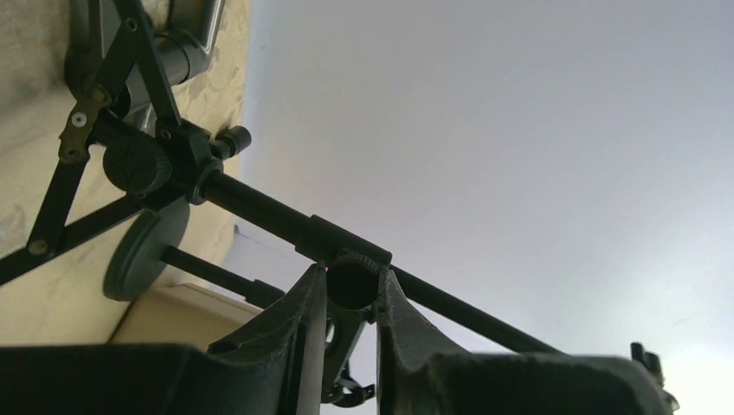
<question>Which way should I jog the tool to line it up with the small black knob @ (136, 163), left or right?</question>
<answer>Left</answer>
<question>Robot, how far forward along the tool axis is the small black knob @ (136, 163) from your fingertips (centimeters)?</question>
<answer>2.6 cm</answer>
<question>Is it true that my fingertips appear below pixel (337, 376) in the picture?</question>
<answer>No</answer>
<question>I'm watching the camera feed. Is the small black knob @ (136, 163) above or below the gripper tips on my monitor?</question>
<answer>Above</answer>
